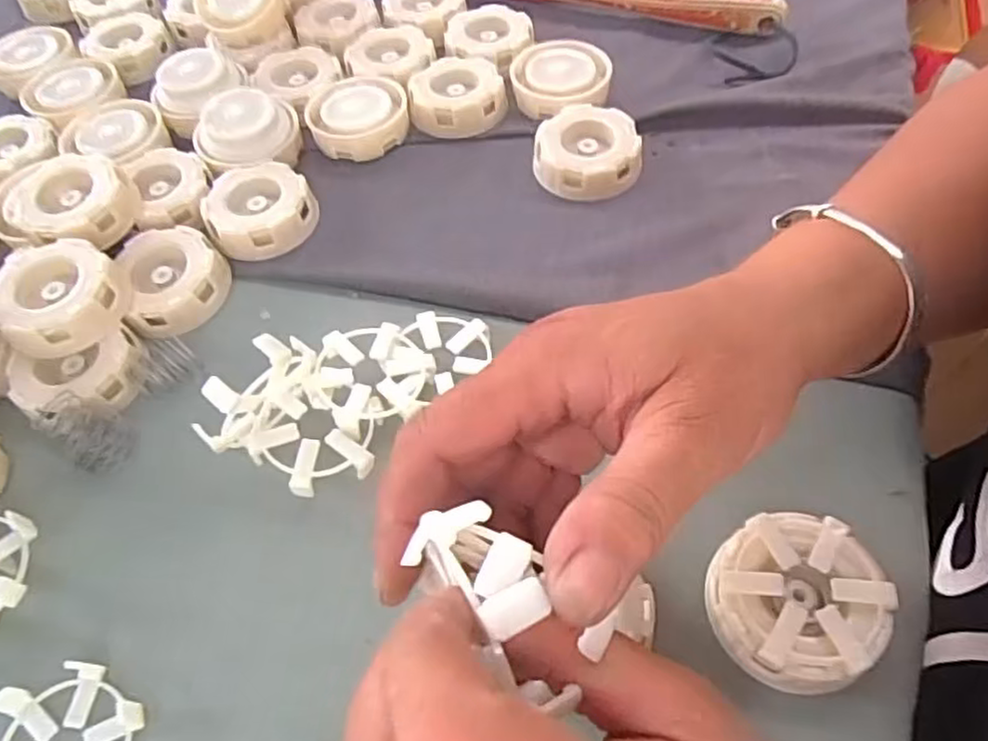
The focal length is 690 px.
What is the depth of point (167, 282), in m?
0.365
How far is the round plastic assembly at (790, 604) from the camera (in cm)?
26.3
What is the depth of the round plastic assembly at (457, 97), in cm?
45.1
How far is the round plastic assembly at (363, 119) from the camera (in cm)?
44.4
